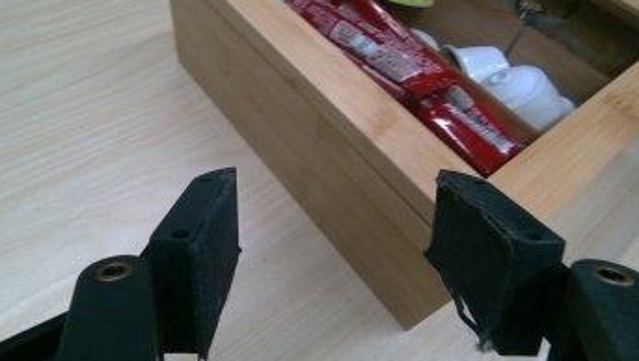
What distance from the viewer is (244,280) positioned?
0.663ft

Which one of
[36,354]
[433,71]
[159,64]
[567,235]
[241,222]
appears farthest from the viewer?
[159,64]

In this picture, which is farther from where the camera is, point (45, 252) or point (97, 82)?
point (97, 82)

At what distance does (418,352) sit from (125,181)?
0.587 feet

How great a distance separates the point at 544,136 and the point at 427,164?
0.06m

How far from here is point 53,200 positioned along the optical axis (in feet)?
0.69

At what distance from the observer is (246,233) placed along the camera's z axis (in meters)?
0.22

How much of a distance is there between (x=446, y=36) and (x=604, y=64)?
0.10 metres

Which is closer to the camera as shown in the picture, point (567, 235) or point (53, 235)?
point (53, 235)

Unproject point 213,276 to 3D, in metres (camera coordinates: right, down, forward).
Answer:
(-0.022, 0.019, 0.081)

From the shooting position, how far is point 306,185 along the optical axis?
213 mm

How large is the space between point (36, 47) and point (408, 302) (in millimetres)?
289

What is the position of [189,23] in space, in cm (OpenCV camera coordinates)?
(-7.8, -9.4, 23.7)

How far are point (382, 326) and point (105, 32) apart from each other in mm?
273

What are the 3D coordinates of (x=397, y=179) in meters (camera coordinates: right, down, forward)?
(0.029, 0.000, 0.151)

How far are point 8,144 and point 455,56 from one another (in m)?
0.27

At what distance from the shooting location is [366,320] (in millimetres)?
201

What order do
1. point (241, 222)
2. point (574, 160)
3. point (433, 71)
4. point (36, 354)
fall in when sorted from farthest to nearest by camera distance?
1. point (241, 222)
2. point (433, 71)
3. point (574, 160)
4. point (36, 354)

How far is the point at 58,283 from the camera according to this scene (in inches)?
7.34

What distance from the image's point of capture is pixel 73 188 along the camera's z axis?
215 millimetres

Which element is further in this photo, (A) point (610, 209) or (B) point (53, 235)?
(A) point (610, 209)

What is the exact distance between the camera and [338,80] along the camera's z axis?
16.8cm

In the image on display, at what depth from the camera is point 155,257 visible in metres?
0.07
